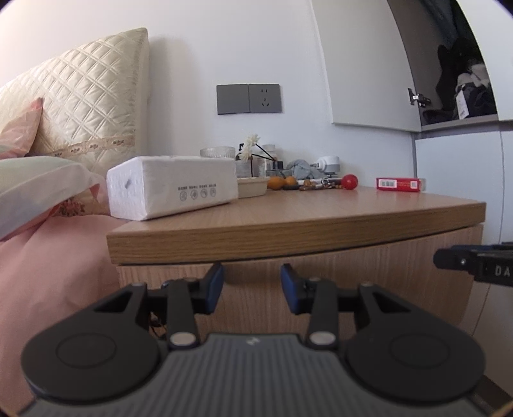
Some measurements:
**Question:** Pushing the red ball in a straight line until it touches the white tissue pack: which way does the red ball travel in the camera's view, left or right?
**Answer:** Left

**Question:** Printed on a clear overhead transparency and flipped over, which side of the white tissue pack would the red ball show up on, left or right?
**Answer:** Left

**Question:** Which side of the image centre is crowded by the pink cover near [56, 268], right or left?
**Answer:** Left

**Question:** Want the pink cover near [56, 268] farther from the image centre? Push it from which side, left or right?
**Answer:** Right

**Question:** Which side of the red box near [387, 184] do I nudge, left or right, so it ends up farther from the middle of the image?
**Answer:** Left

